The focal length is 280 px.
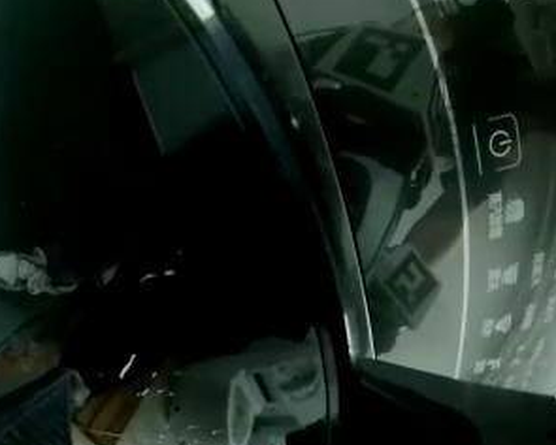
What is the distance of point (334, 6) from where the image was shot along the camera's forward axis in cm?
8.4

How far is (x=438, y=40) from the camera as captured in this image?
0.083 meters

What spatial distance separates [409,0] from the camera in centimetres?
8.0

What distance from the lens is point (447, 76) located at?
8.7 centimetres

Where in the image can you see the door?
(106, 108)

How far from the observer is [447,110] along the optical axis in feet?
0.299

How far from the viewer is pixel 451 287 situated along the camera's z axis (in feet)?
0.379

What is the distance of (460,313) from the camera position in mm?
120
